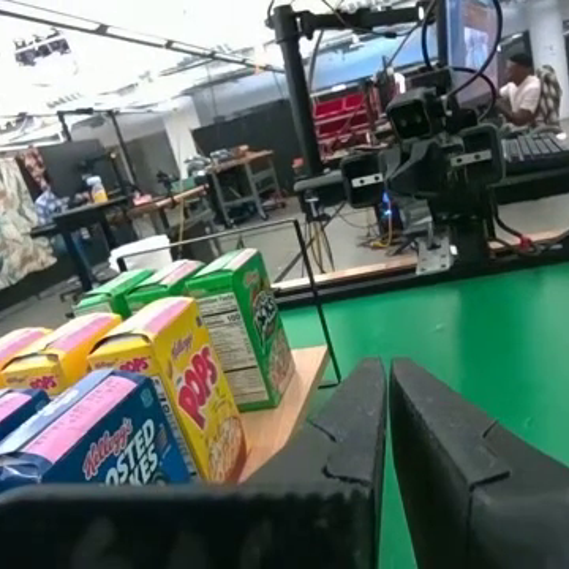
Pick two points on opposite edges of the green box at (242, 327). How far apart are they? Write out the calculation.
Physical size ≈ 13.1 cm
Opposite edges: (219, 257), (268, 406)
Apparent size = sqrt((268 - 219)^2 + (406 - 257)^2) = 157 px
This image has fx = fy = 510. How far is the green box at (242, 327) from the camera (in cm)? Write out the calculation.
Distance from the camera = focal length * physical size / apparent size = 510 * 13.1 / 157 = 42.6 cm
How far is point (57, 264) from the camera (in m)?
6.037
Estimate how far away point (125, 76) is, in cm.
505.6
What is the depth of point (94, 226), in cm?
438.8
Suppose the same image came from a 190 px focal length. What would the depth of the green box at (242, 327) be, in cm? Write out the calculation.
Distance from the camera = focal length * physical size / apparent size = 190 * 13.1 / 157 = 15.9 cm
